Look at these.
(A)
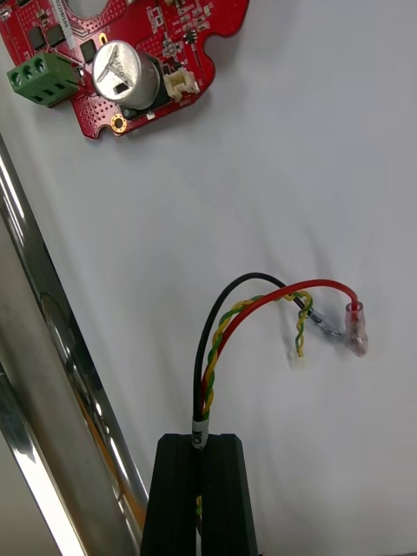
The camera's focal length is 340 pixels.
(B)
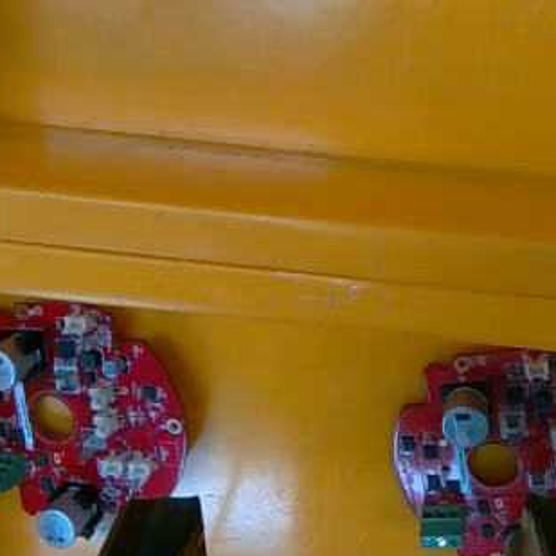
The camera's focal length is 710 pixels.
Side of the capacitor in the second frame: right.
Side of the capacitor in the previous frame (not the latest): left.
